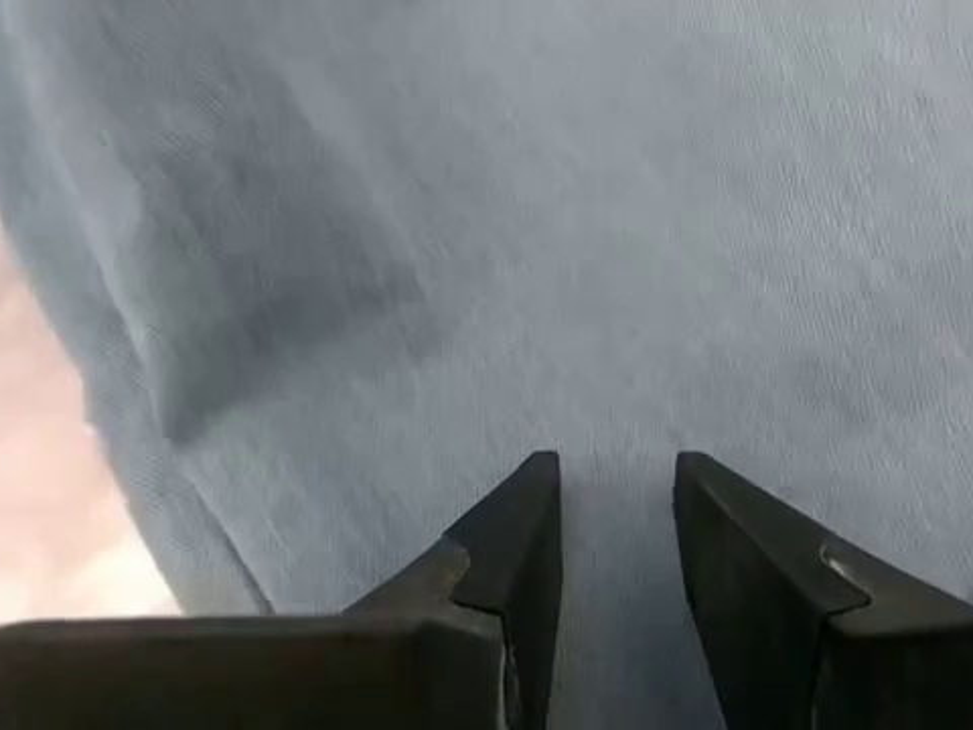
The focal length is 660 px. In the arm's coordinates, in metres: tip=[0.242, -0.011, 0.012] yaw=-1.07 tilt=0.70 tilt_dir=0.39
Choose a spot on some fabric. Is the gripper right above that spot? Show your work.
Fabric: pixel (432, 236)
Going straight down, the gripper lands at: (606, 497)
Error right in the image ≈ -0.036 m
Error up in the image ≈ 0.054 m
Image right, in the arm's axes = (cos(yaw), sin(yaw)) = (cos(-1.07), sin(-1.07)) = (0.480, -0.877)
Image up, in the arm's axes = (-sin(yaw), cos(yaw)) = (0.877, 0.480)
Move = error right × image right + error up × image up = -0.036 × (0.480, -0.877) + 0.054 × (0.877, 0.480) = (0.030, 0.057) m
Target = tip + move = (0.242, -0.011) + (0.030, 0.057) = (0.272, 0.046) m
Length of the move = √(0.030² + 0.057²) = 0.064 m
Lined up (within 0.02 m)? 0.064 ≥ 0.02, so no
